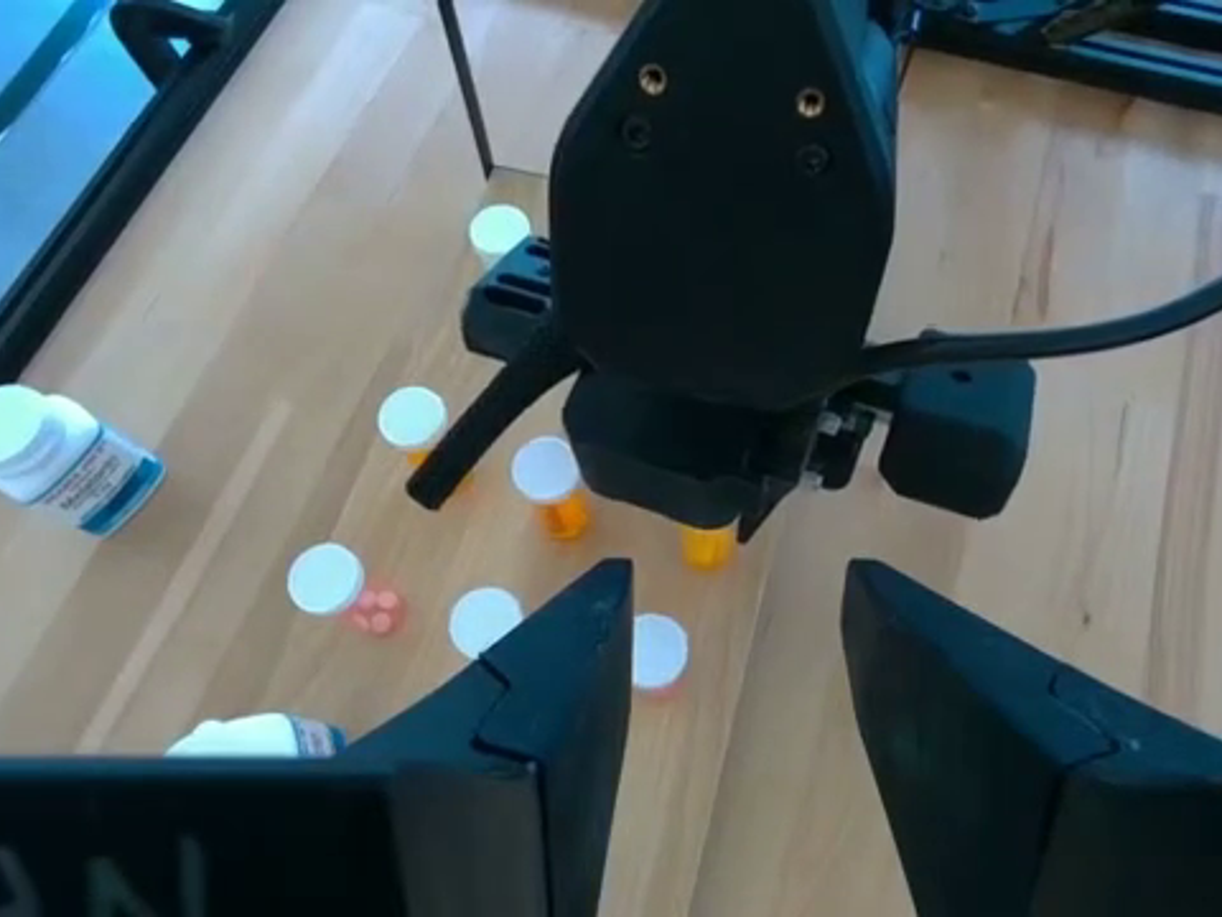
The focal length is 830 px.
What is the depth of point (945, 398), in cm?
23.1
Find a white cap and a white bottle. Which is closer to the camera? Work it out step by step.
White cap: at (327, 571), depth ~ 31.1 cm
White bottle: at (44, 449), depth ~ 36.9 cm
Comparison: 31.1 < 36.9
Closer: white cap
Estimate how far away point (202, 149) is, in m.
0.535
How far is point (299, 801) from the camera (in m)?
0.035
